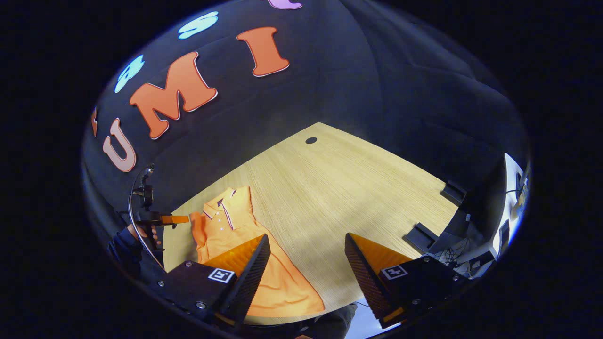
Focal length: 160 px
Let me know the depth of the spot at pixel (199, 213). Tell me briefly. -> The camera sees the spot at pixel (199, 213) at a depth of 51.3 centimeters.
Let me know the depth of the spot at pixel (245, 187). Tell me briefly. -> The camera sees the spot at pixel (245, 187) at a depth of 52.4 centimeters.
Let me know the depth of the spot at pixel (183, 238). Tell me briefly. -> The camera sees the spot at pixel (183, 238) at a depth of 42.5 centimeters.
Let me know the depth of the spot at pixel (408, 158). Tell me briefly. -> The camera sees the spot at pixel (408, 158) at a depth of 63.0 centimeters.
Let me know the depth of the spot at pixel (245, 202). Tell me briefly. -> The camera sees the spot at pixel (245, 202) at a depth of 46.0 centimeters.
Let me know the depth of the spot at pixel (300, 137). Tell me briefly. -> The camera sees the spot at pixel (300, 137) at a depth of 69.1 centimeters.
